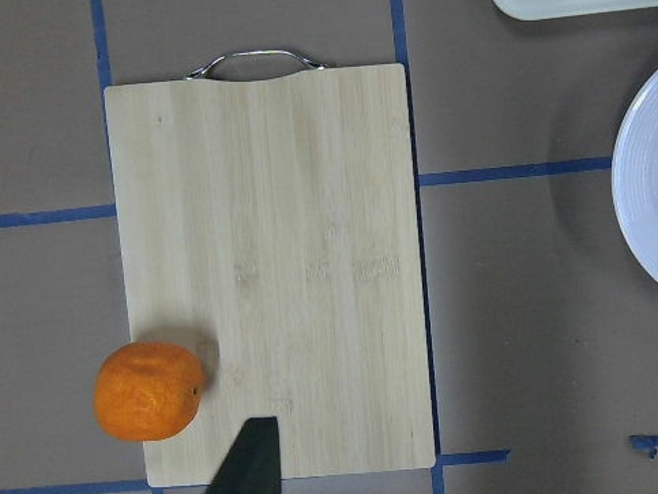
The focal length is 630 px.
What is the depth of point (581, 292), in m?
0.525
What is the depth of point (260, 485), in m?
0.131
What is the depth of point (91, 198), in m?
0.520
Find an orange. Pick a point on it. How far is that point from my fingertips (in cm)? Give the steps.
Where the fingertips would meet: pixel (466, 432), depth ~ 16.0 cm
Orange: pixel (149, 389), depth ~ 45.7 cm
Ahead = object depth - fingertip depth = 45.7 - 16.0 = 29.7 cm
Right of the fingertips ~ -20.7 cm
Down from the fingertips ~ 7.5 cm
Distance = sqrt(ahead**2 + right**2 + down**2) = sqrt(29.7**2 + (-20.7)**2 + 7.5**2) = 37.0 cm
